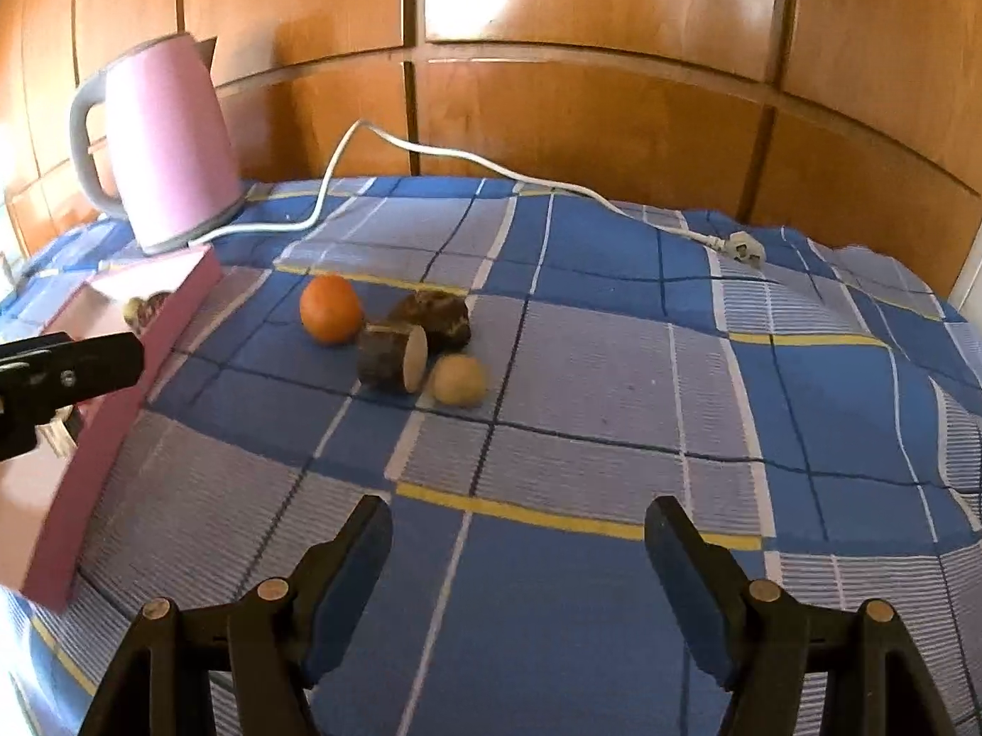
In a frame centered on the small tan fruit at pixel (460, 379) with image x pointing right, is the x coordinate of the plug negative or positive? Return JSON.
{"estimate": "positive"}

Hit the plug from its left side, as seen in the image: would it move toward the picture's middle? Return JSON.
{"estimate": "no"}

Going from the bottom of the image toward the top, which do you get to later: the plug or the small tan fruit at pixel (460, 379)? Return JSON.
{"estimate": "the plug"}

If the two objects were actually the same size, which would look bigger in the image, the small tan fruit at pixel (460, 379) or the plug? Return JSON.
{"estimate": "the small tan fruit"}

